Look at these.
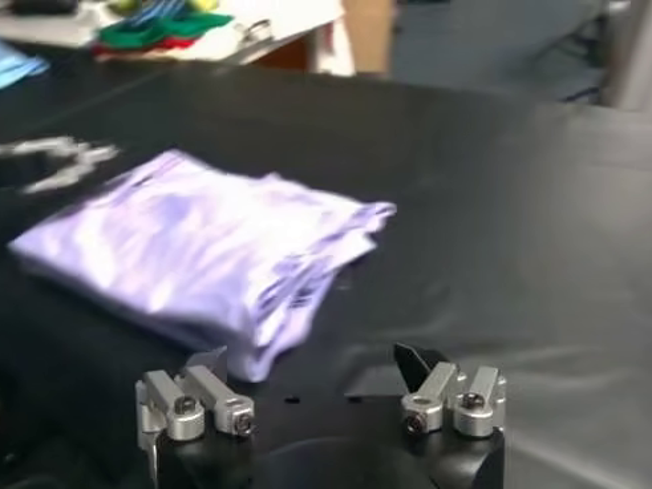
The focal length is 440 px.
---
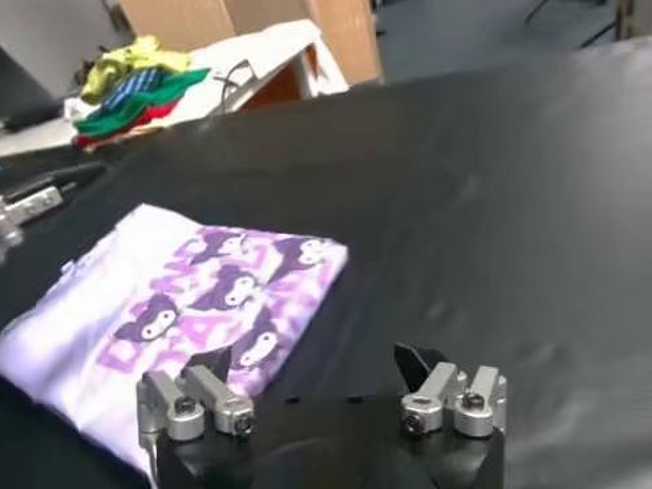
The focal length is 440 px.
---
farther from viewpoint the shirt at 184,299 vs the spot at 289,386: The shirt at 184,299
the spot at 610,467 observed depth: 18.5 cm
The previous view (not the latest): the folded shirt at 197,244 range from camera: 33.9 cm
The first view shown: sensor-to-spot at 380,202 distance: 44.0 cm
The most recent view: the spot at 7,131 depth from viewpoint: 143.5 cm
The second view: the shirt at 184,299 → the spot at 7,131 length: 157.4 cm
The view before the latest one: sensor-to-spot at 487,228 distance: 39.9 cm
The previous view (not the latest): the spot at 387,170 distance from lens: 48.5 cm
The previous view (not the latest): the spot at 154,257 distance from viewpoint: 33.3 cm
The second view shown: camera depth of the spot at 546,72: 47.0 cm
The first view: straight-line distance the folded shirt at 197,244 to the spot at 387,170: 23.7 cm
